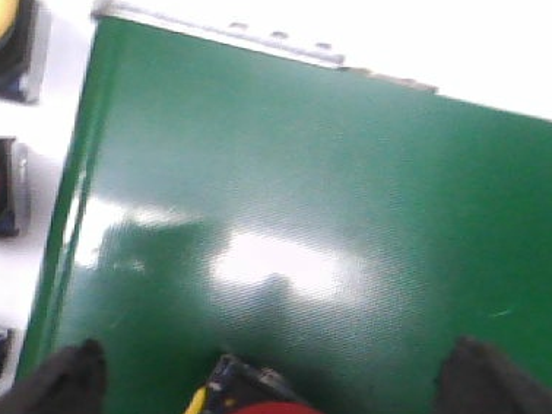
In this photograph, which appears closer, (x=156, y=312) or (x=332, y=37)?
(x=156, y=312)

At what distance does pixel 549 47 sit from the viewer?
312mm

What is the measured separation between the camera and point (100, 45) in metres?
0.220

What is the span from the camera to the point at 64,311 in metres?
0.215

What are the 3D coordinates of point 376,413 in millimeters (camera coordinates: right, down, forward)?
(32, 66, 226)

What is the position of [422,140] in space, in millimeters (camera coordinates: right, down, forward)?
(47, -21, 231)

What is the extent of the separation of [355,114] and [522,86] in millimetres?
117

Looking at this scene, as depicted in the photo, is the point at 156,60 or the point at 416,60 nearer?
the point at 156,60

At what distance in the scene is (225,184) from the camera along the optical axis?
222 millimetres

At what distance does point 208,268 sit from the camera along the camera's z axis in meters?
0.221

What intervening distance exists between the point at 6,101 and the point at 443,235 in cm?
17.3

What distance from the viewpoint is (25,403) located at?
9.5 cm

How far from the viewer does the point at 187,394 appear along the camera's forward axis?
21.8cm

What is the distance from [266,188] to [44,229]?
106 millimetres

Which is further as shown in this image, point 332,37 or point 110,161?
point 332,37

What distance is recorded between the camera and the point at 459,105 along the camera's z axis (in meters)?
0.232

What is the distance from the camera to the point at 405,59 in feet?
0.996

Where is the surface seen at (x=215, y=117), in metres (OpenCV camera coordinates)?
(-0.019, -0.028, 0.222)

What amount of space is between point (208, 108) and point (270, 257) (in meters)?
0.050

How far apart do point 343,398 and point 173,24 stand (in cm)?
12.8

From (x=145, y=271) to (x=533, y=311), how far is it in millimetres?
126
